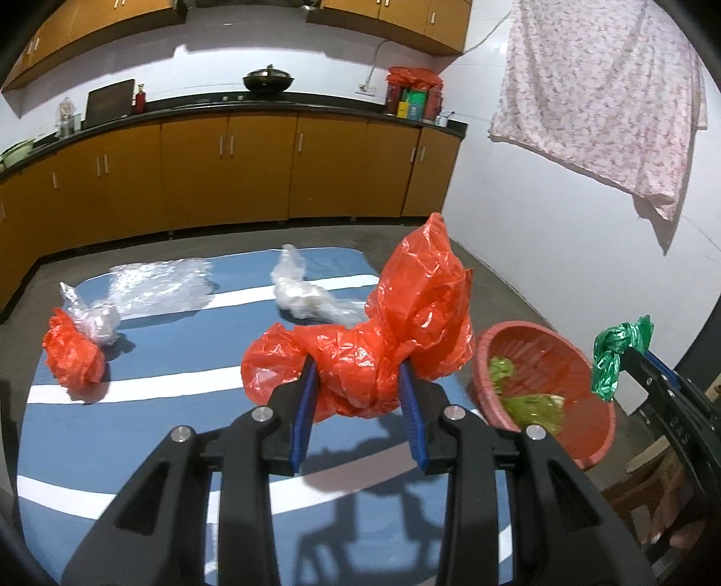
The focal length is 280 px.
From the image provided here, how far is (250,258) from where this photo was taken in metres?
0.434

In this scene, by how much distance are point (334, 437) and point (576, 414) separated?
431 mm

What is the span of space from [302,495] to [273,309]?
0.232 metres

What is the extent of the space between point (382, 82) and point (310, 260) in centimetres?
205.0

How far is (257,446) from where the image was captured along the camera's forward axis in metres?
0.061

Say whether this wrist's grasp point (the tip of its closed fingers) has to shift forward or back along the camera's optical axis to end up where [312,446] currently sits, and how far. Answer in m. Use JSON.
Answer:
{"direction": "forward", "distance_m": 0.084}

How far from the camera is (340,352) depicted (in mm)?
108

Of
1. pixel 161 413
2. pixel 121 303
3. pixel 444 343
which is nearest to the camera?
pixel 444 343

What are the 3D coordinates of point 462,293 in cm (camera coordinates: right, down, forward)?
(4.1, -0.1, 10.4)

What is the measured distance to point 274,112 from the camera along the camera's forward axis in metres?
1.174

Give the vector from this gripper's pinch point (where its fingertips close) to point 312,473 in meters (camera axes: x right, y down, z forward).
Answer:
(-0.039, 0.114, 0.063)

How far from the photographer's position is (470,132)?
1596mm

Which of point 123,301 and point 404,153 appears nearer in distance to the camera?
point 123,301

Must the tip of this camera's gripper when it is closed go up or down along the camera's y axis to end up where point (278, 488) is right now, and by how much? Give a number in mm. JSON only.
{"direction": "down", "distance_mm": 122}

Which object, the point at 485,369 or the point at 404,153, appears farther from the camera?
the point at 404,153

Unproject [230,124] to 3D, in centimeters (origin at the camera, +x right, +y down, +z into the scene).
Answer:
(-66.1, -87.6, 111.7)

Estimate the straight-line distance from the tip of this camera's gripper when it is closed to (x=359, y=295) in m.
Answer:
0.269

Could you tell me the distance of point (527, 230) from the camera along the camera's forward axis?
1.373 metres

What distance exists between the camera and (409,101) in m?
1.685

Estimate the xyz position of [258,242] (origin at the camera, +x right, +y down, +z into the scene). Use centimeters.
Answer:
(-56.7, -29.3, 146.7)

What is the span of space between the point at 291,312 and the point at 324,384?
9.13 inches

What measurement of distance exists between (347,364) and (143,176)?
163.1 cm

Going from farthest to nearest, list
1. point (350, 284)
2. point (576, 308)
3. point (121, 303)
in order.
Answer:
point (576, 308), point (350, 284), point (121, 303)

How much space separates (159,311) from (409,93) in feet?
7.076

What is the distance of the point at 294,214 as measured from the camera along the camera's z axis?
161.1 cm

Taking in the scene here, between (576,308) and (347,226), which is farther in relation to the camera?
(347,226)

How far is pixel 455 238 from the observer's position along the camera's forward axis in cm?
194.5
